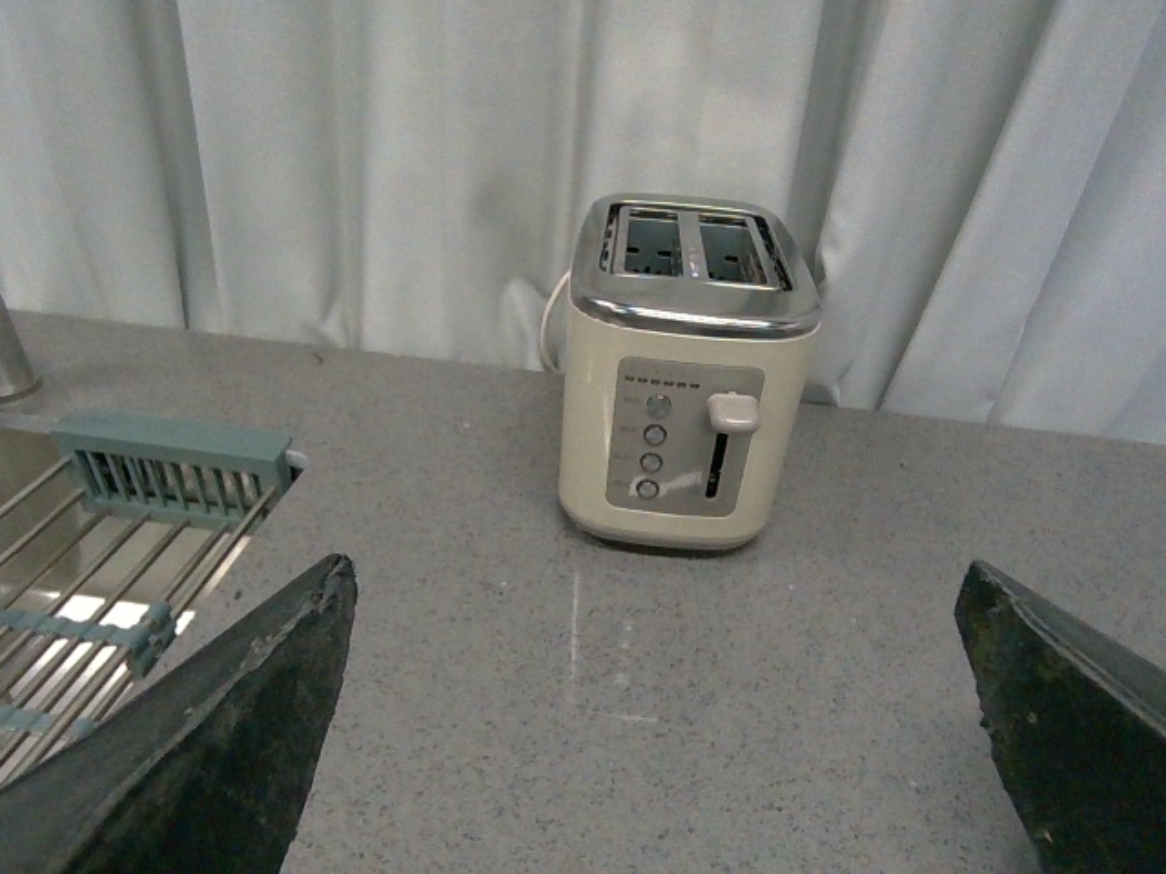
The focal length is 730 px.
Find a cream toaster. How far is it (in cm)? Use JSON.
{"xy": [695, 314], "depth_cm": 40.0}
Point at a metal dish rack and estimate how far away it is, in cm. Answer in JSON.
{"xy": [132, 527], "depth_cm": 57.9}
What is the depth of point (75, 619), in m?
0.49
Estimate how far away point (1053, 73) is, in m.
0.51
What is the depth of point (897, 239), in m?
0.59
